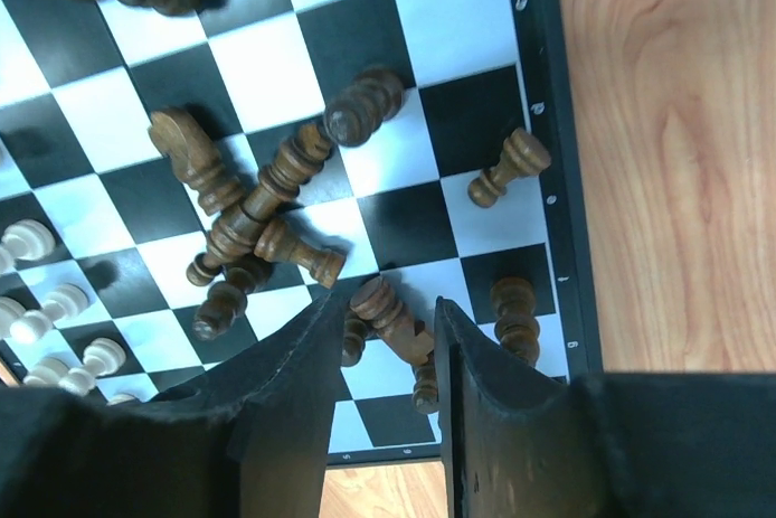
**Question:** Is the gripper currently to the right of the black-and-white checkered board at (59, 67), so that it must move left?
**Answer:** yes

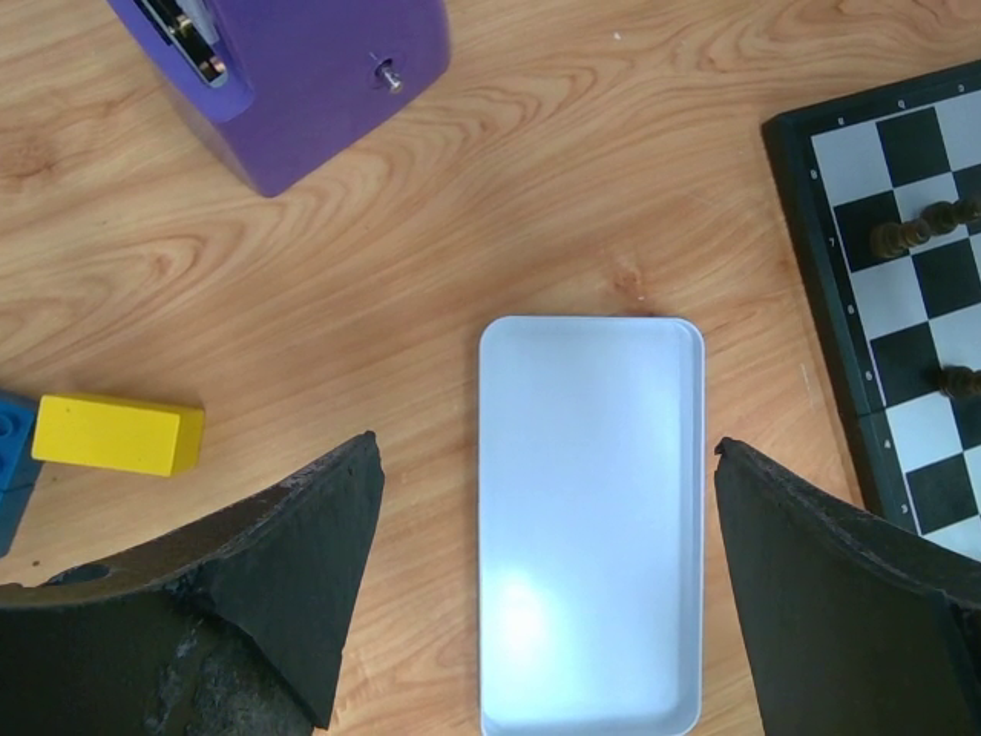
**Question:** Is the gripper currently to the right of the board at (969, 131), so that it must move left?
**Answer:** no

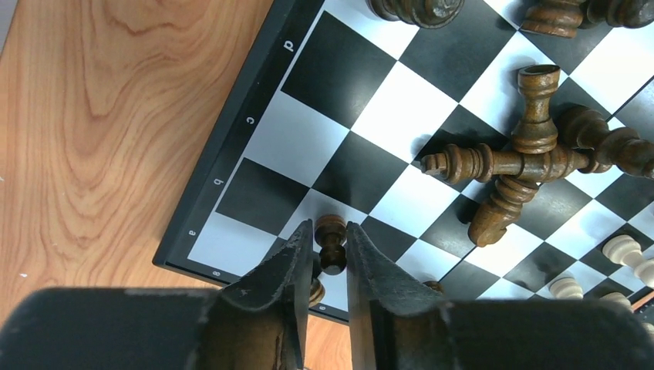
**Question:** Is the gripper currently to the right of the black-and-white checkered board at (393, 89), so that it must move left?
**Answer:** no

